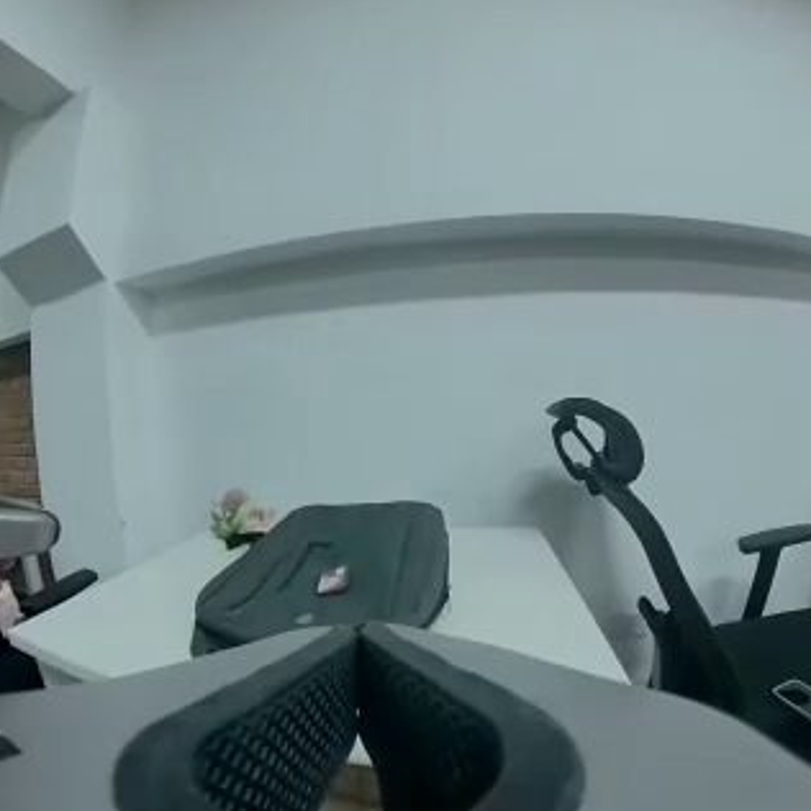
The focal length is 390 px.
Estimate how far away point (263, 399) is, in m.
1.123
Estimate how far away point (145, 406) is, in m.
1.136
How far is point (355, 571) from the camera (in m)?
0.567
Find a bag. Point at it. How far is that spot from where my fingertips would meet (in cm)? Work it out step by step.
Where the fingertips would meet: pixel (343, 617), depth ≈ 10.7 cm
Bag: pixel (388, 545), depth ≈ 60.5 cm
Ahead = object depth - fingertip depth = 60.5 - 10.7 = 49.8 cm
Right of the fingertips ≈ 4.2 cm
Down from the fingertips ≈ 12.3 cm
Total distance = √(ahead² + right² + down²) = √(49.8² + 4.2² + 12.3²) = 51.5 cm
